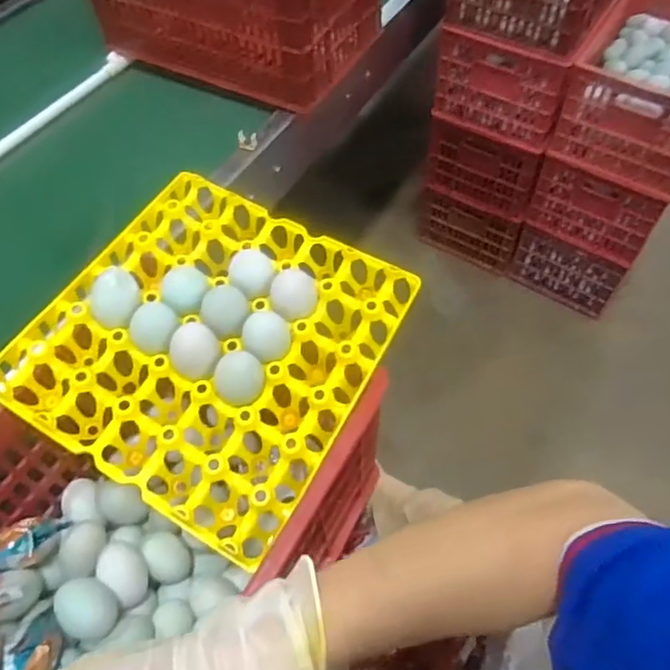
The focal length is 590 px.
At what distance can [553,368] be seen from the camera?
68.02 inches

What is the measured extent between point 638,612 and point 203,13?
1041mm

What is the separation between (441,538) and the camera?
1.067ft

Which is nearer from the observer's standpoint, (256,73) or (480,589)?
(480,589)

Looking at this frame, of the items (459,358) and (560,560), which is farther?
(459,358)

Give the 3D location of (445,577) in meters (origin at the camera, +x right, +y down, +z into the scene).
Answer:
(0.057, 0.124, 0.317)

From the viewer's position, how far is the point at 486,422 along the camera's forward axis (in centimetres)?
179.1

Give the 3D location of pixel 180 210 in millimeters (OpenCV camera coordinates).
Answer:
(-160, -129, 606)

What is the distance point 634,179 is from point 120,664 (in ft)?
4.843

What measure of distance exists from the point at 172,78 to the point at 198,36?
0.134 m

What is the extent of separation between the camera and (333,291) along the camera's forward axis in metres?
0.564

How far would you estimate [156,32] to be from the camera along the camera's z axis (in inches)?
42.22

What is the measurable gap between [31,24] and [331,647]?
4.572ft

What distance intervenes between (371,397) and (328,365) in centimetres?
5.2

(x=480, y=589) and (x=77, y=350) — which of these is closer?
(x=480, y=589)

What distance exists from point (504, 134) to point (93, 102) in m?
1.003

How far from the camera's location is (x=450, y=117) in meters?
1.565

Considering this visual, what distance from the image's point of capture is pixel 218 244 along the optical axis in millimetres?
614

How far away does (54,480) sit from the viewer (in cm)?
65.4

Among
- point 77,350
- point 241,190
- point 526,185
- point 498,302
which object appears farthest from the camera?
point 498,302

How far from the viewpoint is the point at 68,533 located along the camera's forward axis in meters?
0.632

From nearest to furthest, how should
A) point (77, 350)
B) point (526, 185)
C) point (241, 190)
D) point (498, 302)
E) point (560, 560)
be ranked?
point (560, 560)
point (77, 350)
point (241, 190)
point (526, 185)
point (498, 302)

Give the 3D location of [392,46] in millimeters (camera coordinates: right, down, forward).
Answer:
(148, -750, 1485)
